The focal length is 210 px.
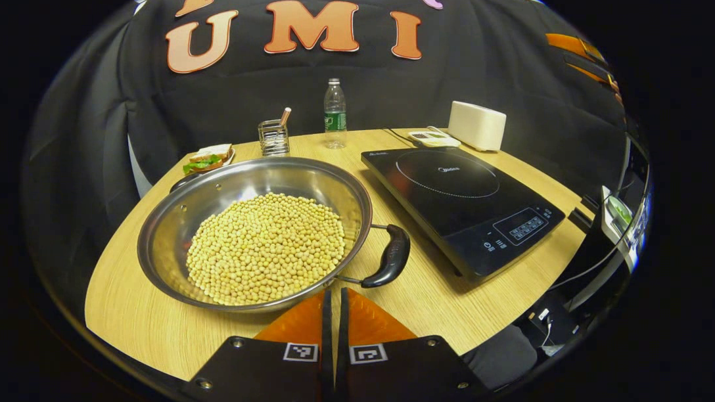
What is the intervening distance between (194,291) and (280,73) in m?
0.83

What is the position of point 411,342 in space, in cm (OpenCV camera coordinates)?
(2.8, 7.5, 7.5)

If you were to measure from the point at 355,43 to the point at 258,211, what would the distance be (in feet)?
2.70

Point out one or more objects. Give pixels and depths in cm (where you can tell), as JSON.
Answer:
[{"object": "flat black induction cooktop", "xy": [461, 205], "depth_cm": 27.1}, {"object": "wooden table", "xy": [137, 325]}]

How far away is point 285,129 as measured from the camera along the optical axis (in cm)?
48.3

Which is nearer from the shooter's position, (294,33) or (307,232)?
(307,232)

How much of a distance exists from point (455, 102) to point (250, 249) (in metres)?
0.83

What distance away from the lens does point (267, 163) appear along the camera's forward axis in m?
0.32

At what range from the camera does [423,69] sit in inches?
30.20

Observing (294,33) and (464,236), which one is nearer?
(464,236)

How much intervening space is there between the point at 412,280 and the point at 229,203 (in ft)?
0.96

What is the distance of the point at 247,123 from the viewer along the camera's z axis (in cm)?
71.5

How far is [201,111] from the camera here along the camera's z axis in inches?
23.66

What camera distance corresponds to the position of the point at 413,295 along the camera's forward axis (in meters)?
0.20

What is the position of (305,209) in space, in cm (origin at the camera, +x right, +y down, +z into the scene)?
(-7.4, 1.5, 29.3)

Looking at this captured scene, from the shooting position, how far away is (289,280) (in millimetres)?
191

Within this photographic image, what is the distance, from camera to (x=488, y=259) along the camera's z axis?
7.24 inches

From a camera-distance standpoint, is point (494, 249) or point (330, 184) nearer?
point (494, 249)
